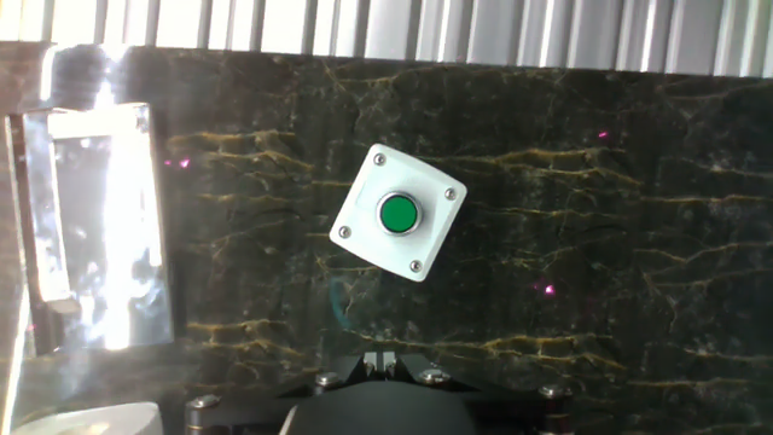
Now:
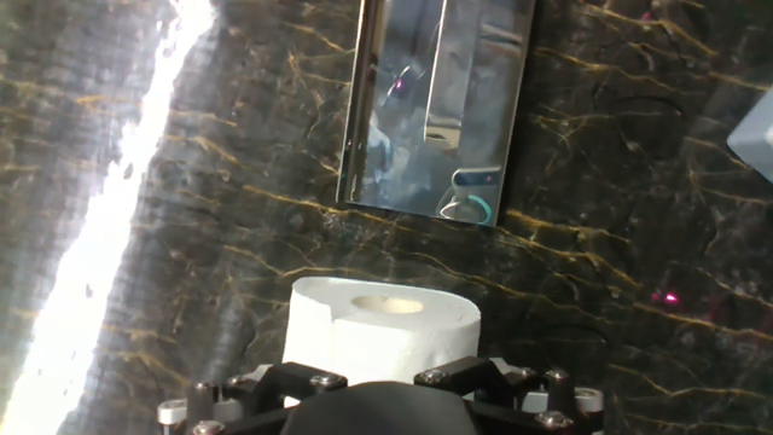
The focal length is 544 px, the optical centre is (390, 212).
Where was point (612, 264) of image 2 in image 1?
[277, 343]
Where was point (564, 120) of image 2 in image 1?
[212, 243]
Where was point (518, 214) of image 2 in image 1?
[196, 324]
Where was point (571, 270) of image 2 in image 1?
[248, 356]
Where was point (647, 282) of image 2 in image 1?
[309, 350]
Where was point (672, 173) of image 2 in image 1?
[304, 263]
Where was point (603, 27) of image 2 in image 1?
[222, 166]
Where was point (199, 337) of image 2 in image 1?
out of view
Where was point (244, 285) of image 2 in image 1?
out of view
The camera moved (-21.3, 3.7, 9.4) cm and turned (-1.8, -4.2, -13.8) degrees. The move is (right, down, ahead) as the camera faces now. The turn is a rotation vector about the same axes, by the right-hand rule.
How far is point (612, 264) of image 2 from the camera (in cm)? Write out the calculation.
In image 1: (277, 343)
Lens distortion: small
Corrected for the turn = (277, 343) rotated by (1.8, 4.2, 13.8) degrees = (293, 298)
Parallax in x = 293 - 612 = -319 px
Pixels from centre = 293 - 390 = -97 px
Depth = (focal length * move right - pixels from centre * move ahead) / parallax = (544 * (-21.3) - (-97) * 9.4) / (-319) = (-11587.2 - (-911.8)) / (-319) = -10675.4 / (-319) = 33.5 cm
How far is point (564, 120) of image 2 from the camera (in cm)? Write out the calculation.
In image 1: (212, 243)
Lens distortion: small
Corrected for the turn = (212, 243) rotated by (1.8, 4.2, 13.8) degrees = (255, 188)
Parallax in x = 255 - 564 = -309 px
Pixels from centre = 255 - 390 = -135 px
Depth = (focal length * move right - pixels from centre * move ahead) / parallax = (544 * (-21.3) - (-135) * 9.4) / (-309) = (-11587.2 - (-1269)) / (-309) = -10318.2 / (-309) = 33.4 cm
